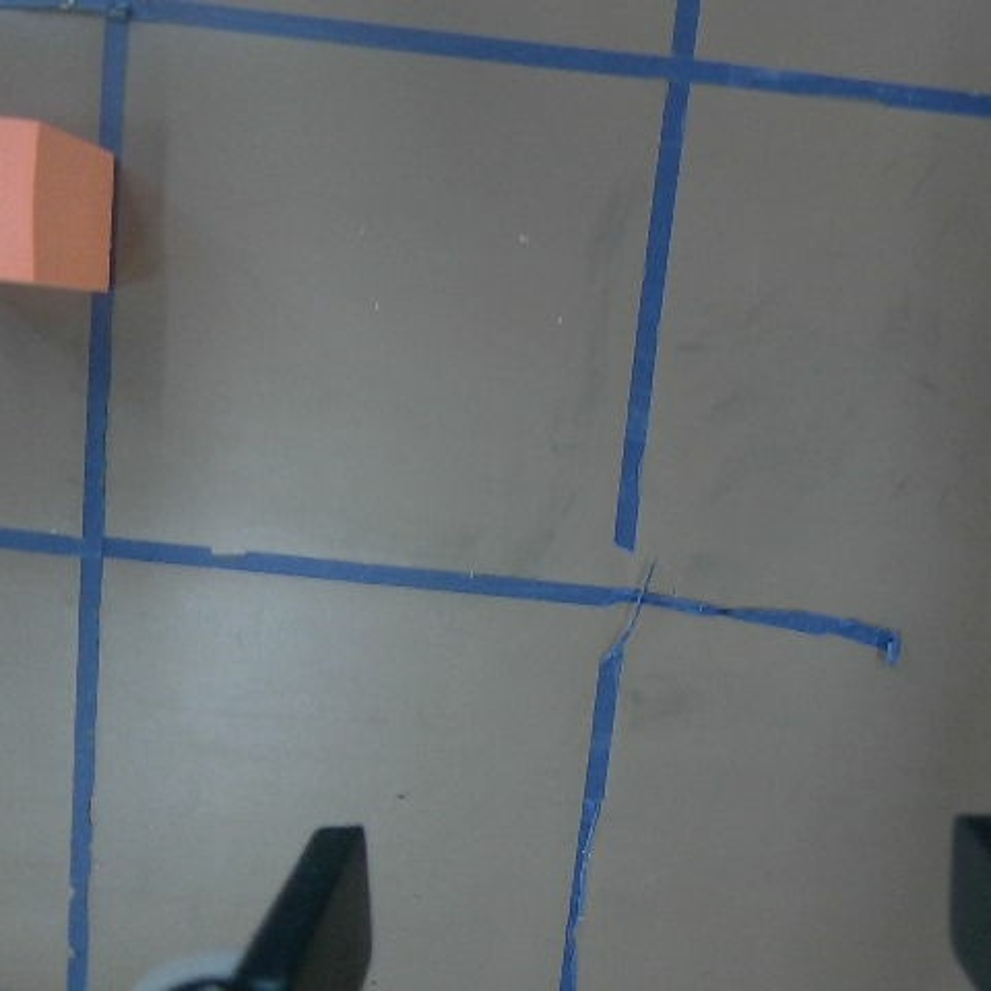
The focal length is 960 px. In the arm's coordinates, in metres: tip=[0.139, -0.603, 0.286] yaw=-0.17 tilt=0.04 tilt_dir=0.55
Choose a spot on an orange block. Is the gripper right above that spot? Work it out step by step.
Orange block: pixel (15, 195)
Going straight down, the gripper lands at: (597, 572)
Error right in the picture ≈ -0.219 m
Error up in the picture ≈ 0.161 m
Picture right, in the arm's axes = (cos(yaw), sin(yaw)) = (cos(-0.17), sin(-0.17)) = (0.986, -0.169)
Picture up, in the arm's axes = (-sin(yaw), cos(yaw)) = (0.169, 0.986)
Move = error right · picture right + error up · picture up = -0.219 · (0.986, -0.169) + 0.161 · (0.169, 0.986) = (-0.189, 0.196) m
Target = tip + move = (0.139, -0.603) + (-0.189, 0.196) = (-0.050, -0.407) m
Distance to move = √((-0.189)² + 0.196²) = 0.272 m
Lined up (within 0.02 m)? 0.272 ≥ 0.02, so no
